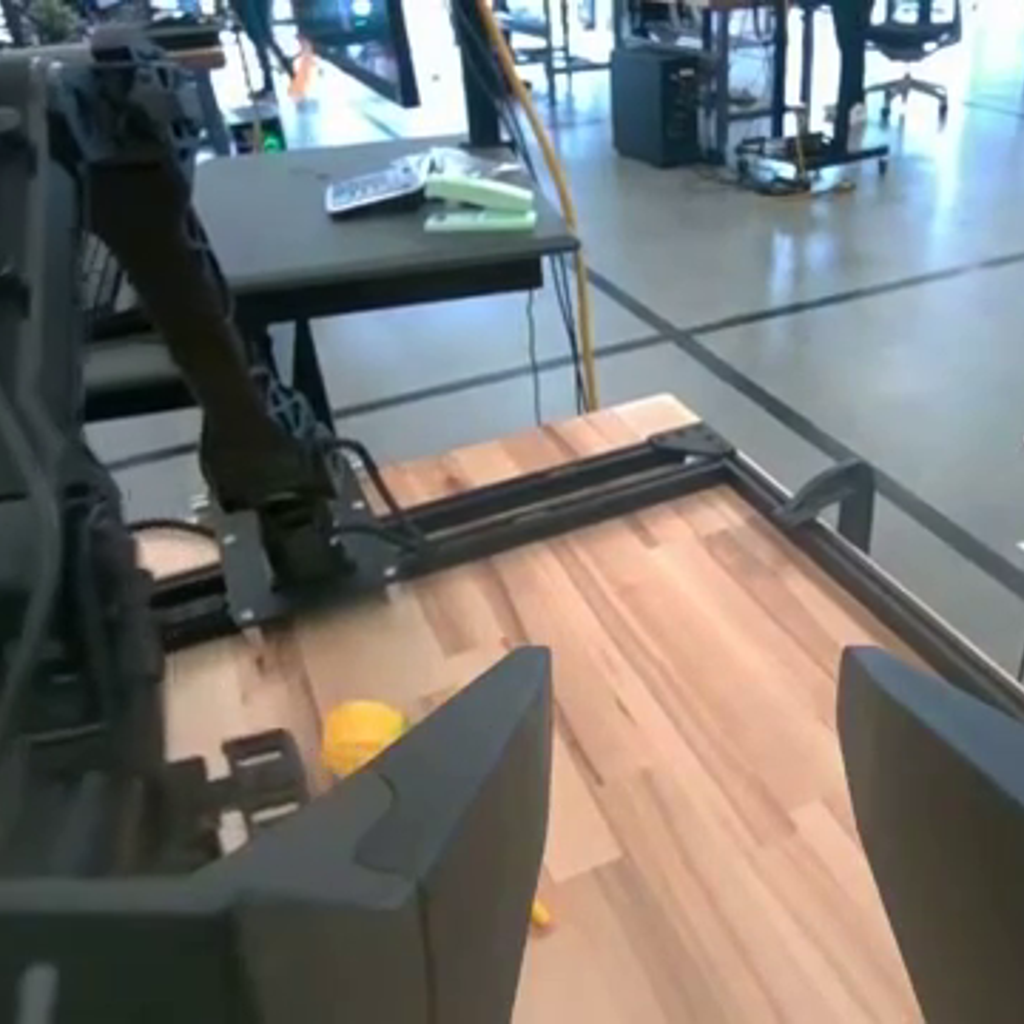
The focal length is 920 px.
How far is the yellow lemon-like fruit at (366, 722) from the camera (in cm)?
52.1
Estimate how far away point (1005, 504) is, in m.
2.278
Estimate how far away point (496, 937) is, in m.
0.076
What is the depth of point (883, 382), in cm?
286.2
